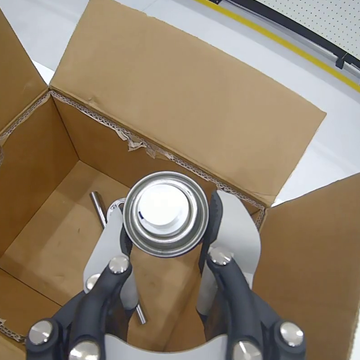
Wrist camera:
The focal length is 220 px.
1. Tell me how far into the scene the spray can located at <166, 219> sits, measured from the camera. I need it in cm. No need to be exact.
10 centimetres
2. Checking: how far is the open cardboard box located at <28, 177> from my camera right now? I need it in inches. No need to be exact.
11 inches
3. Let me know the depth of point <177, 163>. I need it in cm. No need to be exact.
26 centimetres
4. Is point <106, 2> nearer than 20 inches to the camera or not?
yes
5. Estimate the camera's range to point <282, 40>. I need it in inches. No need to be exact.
71 inches
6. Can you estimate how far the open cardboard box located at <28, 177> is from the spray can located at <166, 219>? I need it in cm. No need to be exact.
28 centimetres
